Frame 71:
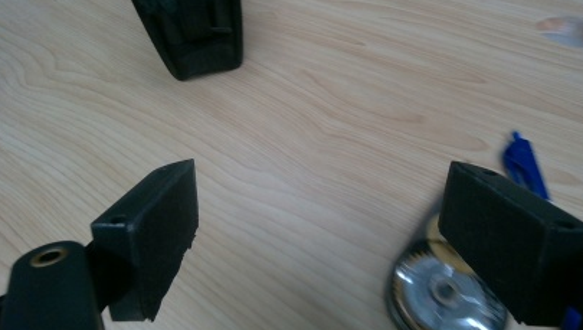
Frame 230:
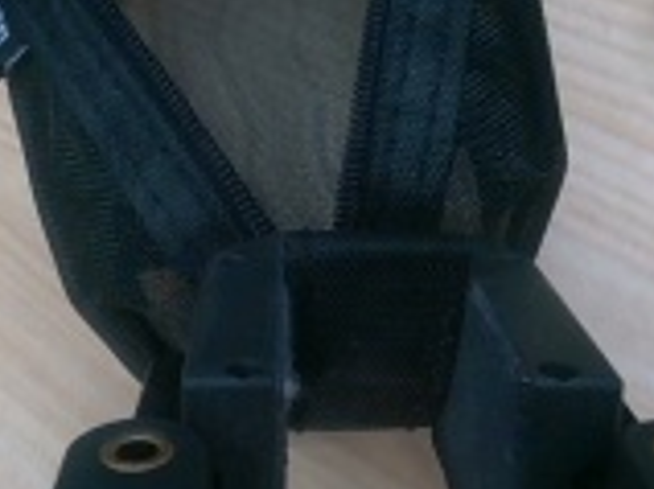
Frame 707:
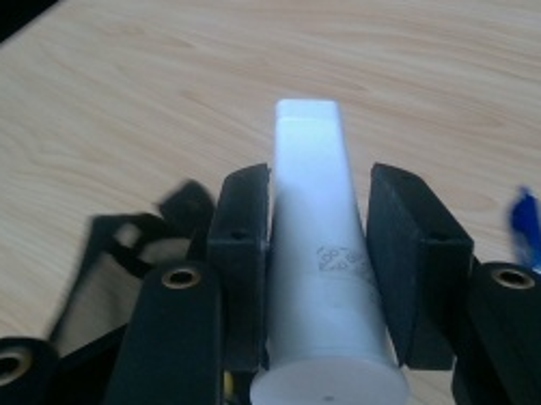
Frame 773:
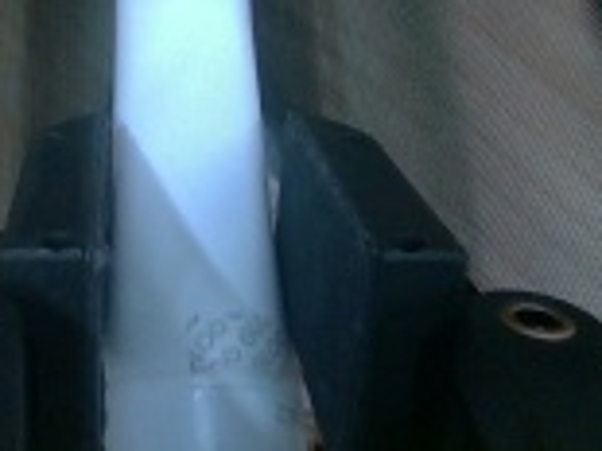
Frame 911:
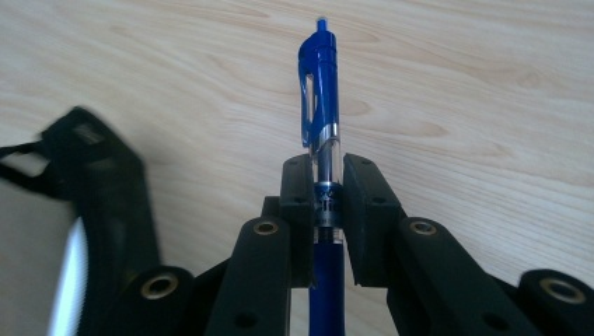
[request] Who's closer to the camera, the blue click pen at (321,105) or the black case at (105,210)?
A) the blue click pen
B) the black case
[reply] A)
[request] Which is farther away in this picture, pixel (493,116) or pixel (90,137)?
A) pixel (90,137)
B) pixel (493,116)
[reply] B)
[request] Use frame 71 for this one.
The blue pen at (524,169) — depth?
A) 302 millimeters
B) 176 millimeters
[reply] B)
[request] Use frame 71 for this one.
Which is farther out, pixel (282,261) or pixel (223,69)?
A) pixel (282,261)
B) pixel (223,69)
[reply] B)
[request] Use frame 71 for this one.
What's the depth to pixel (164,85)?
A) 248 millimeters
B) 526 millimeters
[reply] A)
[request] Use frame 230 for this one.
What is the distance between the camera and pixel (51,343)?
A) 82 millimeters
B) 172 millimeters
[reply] B)
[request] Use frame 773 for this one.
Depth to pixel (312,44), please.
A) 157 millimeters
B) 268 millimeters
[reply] A)
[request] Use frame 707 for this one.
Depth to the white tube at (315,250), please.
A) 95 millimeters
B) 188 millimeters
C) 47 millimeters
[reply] A)
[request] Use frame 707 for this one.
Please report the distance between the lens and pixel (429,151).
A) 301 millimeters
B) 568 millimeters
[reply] A)
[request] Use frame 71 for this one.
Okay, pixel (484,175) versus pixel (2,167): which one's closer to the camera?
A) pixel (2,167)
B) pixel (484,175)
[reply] B)
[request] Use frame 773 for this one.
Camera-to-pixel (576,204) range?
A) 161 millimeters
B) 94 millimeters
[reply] A)
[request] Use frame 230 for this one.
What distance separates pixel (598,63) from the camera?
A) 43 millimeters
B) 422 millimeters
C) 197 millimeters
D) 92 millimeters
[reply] C)
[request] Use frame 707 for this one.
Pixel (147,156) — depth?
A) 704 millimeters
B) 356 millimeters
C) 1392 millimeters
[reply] B)
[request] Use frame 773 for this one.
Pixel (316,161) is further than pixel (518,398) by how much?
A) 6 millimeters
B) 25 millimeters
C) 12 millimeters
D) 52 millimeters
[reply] B)
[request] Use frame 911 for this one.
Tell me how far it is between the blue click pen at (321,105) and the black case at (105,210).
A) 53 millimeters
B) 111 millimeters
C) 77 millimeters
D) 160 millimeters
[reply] B)
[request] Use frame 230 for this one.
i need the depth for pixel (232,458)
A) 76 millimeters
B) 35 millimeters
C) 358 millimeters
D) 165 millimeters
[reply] A)
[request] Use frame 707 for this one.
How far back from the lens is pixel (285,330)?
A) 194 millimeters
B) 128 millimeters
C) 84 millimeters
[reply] C)
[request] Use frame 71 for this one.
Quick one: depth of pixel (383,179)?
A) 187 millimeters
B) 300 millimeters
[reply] A)
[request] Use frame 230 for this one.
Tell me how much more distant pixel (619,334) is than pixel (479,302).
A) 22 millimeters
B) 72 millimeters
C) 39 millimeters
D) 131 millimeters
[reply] B)
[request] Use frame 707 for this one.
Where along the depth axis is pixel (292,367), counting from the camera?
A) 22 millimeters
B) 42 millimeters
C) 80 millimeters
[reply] C)
